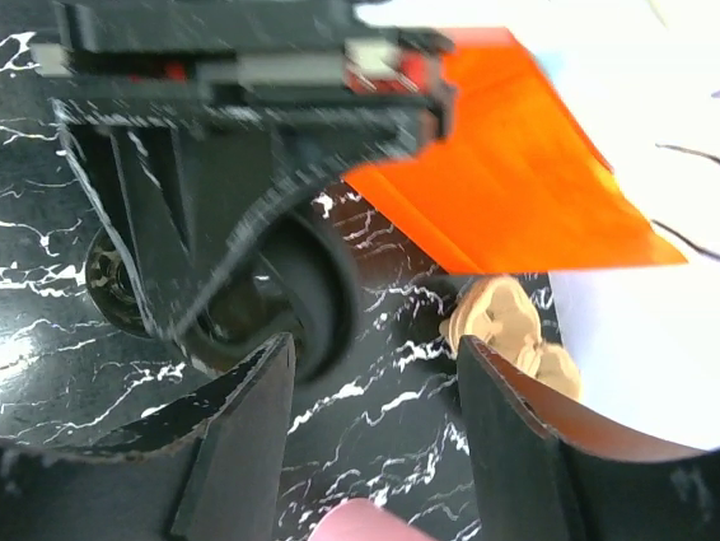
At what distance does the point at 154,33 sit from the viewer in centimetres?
11.9

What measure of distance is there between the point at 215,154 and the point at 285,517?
0.416 metres

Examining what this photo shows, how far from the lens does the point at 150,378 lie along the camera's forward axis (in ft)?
1.334

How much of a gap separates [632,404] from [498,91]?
0.514m

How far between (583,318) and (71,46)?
26.17 inches

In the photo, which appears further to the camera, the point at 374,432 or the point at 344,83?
the point at 374,432

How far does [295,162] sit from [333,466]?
42.5cm

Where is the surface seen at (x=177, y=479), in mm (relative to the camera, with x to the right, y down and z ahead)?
(-23, 26, 63)

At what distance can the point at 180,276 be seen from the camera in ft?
0.542

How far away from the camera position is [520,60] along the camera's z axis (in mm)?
284

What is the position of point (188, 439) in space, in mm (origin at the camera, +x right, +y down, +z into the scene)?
(-25, 25, 73)

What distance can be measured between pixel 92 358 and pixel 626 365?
1.973ft

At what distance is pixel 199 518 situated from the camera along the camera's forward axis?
0.070 metres

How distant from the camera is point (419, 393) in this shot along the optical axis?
554mm

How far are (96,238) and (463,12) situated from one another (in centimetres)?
36.4

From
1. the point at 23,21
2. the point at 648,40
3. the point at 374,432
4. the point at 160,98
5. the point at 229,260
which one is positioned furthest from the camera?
the point at 374,432

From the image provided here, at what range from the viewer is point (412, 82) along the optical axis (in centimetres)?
11.5

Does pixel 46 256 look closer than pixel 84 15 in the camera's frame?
No

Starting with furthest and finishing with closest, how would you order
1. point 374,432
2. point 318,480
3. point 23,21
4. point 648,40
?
point 374,432 > point 318,480 > point 23,21 > point 648,40

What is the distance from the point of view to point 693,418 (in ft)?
1.864

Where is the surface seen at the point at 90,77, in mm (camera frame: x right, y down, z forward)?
(-69, -49, 130)

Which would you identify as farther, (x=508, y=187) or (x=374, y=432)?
(x=374, y=432)

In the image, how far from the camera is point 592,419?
82 millimetres
